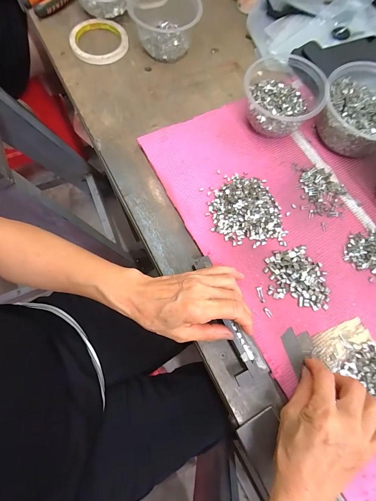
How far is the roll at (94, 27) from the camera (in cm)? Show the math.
Endpoints: (69, 42), (128, 42)
True span ≈ 10.5 cm
Span in pixels = 128 - 69 = 59 px
Focal length ≈ 260 px
Distance from the camera = focal length × true span / span in pixels = 260 × 10.5 / 59 = 46.3 cm
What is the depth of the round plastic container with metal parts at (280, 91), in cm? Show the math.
Endpoints: (275, 56), (275, 138)
True span ≈ 12.5 cm
Span in pixels = 138 - 56 = 82 px
Distance from the camera = focal length × true span / span in pixels = 260 × 12.5 / 82 = 39.6 cm
